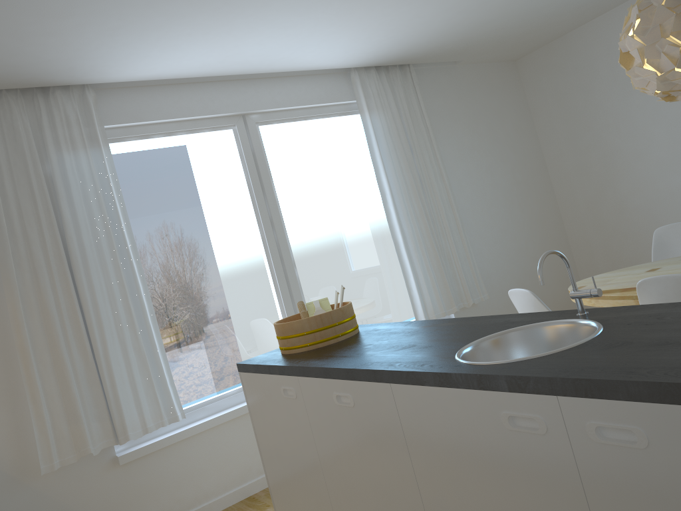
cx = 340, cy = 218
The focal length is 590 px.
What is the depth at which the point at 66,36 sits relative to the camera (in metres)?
2.90

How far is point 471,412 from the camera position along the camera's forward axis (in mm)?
1479

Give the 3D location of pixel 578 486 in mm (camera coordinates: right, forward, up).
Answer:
(505, 1248, -567)

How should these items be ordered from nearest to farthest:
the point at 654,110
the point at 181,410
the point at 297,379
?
the point at 297,379, the point at 181,410, the point at 654,110

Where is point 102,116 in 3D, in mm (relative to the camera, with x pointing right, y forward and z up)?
(-1479, 3662, 632)

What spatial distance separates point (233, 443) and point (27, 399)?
1232 mm

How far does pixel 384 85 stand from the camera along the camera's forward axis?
4.85 meters

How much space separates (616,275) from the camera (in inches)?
146

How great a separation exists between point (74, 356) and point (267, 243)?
4.72ft

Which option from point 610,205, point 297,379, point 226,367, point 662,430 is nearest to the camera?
point 662,430

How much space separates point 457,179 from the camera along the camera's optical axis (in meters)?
5.16

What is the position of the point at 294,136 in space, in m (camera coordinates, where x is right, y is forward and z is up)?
(-0.35, 4.48, 0.62)

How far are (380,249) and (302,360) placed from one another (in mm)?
2426

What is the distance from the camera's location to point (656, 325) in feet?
4.69

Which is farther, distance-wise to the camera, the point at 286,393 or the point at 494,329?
the point at 286,393

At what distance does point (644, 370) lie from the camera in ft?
3.73

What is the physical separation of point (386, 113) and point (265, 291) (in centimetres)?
177

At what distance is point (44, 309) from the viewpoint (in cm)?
322

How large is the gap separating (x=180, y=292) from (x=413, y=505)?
2.42 metres

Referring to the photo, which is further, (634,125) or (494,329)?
(634,125)

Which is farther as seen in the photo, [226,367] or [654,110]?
[654,110]

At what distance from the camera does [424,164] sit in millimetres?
4883

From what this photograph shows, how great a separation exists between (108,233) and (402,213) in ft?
7.27
